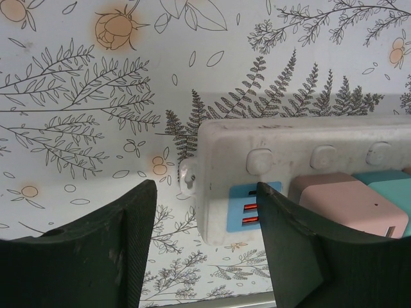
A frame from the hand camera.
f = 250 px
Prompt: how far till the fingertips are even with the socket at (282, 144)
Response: 0.015m

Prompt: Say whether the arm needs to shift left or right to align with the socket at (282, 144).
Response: right

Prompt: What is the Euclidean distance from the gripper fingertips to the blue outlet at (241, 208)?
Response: 0.026m

